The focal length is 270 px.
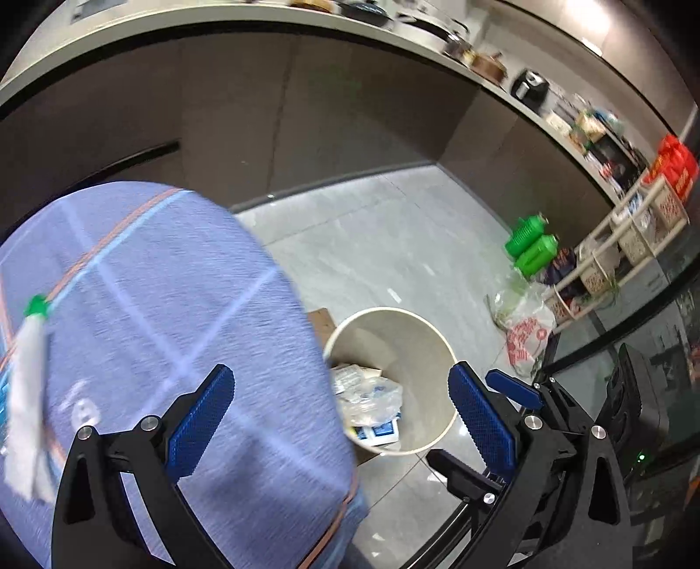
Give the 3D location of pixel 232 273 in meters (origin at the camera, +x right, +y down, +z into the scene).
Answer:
(-0.091, -0.017, 0.207)

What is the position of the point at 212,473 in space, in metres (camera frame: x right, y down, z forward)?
(-0.083, 0.114, 0.128)

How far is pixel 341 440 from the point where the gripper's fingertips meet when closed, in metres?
0.076

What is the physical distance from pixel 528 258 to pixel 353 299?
3.326 ft

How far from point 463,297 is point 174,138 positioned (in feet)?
3.991

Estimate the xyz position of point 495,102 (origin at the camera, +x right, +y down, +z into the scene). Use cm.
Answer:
(94.4, -119.3, 115.0)

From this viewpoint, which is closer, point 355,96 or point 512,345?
point 355,96

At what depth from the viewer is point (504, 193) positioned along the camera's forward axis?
4.702 ft

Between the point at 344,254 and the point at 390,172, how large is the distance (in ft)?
2.513

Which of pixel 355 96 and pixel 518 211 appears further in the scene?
pixel 518 211

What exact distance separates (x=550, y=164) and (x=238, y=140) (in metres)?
1.622

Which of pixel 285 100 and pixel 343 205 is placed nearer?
pixel 285 100

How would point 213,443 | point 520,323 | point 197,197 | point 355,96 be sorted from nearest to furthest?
point 213,443
point 197,197
point 355,96
point 520,323

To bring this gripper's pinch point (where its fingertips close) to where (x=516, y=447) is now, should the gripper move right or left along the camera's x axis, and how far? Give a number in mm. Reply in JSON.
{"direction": "right", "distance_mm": 50}

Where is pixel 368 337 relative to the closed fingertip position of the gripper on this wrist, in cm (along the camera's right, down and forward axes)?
(4.0, 3.3, 28.5)

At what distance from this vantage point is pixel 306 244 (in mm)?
993

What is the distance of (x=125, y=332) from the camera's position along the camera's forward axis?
155mm

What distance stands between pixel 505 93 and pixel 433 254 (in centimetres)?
119.9

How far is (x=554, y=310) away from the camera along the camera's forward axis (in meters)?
1.035

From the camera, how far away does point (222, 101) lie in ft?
1.797

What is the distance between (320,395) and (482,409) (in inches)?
4.90

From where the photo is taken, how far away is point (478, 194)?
158.6 cm

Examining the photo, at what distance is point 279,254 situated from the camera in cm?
93.4

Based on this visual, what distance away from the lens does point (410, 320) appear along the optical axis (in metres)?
0.367

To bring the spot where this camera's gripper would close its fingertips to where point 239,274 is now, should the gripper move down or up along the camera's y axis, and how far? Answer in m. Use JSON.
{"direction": "up", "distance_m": 0.051}

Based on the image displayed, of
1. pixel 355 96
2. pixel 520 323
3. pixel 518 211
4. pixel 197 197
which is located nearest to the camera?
pixel 197 197

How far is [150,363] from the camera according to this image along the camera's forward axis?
0.152m
